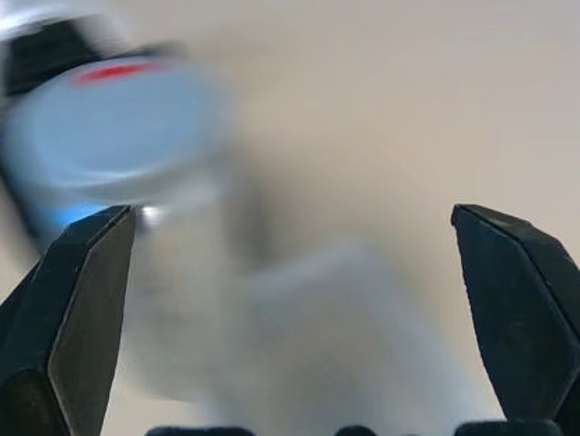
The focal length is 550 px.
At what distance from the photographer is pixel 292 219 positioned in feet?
1.06

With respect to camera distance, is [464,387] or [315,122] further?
[315,122]

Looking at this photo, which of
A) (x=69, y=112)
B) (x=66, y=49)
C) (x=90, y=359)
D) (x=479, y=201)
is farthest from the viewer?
(x=479, y=201)

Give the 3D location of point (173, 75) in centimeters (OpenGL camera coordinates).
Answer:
(-3.2, 3.9, -14.7)

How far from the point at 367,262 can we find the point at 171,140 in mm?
183

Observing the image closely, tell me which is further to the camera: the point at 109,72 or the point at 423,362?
the point at 423,362

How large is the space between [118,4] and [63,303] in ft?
1.65

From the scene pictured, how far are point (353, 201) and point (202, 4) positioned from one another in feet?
0.94

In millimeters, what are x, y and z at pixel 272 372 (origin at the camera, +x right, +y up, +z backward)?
(-8, -71, -258)

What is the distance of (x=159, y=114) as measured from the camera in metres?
0.14

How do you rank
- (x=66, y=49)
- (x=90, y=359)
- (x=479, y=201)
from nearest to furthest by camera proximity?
1. (x=90, y=359)
2. (x=66, y=49)
3. (x=479, y=201)

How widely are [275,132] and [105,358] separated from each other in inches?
11.41

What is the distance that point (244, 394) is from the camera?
25.1 cm

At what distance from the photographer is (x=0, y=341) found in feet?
0.26

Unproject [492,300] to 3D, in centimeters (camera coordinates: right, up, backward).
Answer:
(3.9, -1.6, -11.0)

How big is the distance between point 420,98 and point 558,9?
6.52 inches

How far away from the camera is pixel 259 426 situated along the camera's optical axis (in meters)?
0.24

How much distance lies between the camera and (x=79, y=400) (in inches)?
3.41

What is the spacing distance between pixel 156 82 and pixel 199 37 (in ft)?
1.14

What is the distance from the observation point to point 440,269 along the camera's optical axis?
0.29 meters

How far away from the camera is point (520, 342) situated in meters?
0.10

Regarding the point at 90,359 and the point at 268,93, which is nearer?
the point at 90,359

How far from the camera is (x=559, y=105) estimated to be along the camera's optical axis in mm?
375
